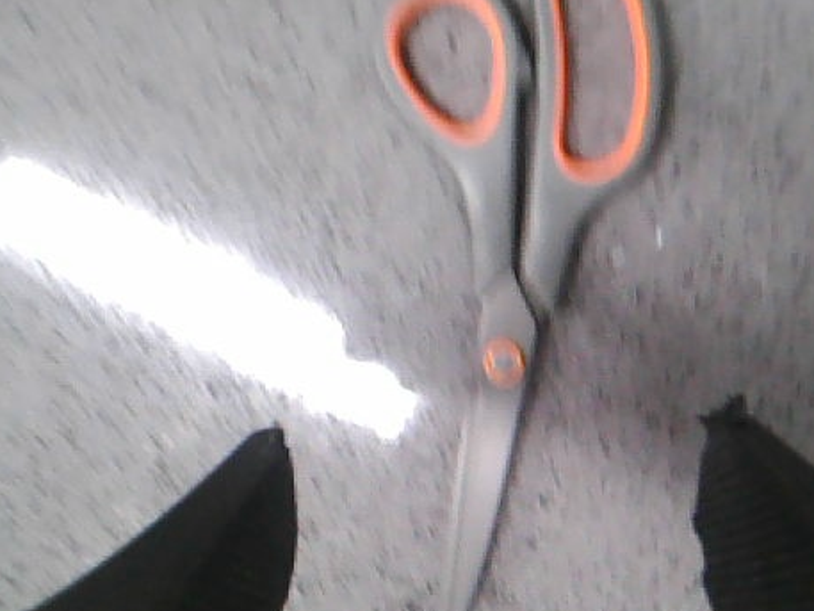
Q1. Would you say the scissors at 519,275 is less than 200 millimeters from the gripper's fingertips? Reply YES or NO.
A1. YES

